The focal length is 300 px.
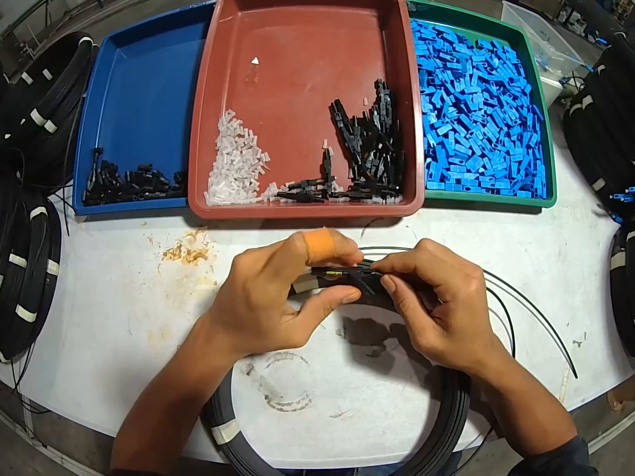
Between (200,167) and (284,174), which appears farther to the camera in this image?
(284,174)

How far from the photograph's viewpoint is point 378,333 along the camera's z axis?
298 mm

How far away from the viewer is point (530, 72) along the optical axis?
0.322m

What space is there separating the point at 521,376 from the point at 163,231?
0.437 m

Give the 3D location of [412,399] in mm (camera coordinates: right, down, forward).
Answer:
(100, 172, 269)

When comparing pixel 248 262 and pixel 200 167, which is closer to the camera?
pixel 248 262

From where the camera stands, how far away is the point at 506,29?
33.3 cm

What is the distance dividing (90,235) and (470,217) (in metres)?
0.546

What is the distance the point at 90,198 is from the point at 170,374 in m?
0.306

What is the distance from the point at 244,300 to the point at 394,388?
194mm

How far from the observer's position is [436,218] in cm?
35.1

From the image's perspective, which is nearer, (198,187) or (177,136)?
(198,187)

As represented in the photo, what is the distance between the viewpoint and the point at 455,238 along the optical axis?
0.337 metres

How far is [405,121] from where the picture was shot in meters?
0.325

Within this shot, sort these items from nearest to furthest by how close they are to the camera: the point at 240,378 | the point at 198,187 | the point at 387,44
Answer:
the point at 240,378 < the point at 198,187 < the point at 387,44

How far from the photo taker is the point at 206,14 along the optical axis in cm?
33.3

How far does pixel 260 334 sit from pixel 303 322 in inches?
1.32

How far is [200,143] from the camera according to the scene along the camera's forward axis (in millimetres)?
311

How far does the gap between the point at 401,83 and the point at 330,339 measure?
0.327 meters

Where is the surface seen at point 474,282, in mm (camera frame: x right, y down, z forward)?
(113, 31, 189)

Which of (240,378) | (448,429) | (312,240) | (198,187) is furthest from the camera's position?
(198,187)

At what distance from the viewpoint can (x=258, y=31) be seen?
0.348 metres

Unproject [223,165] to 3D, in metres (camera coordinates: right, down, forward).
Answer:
(-0.118, -0.091, 0.348)
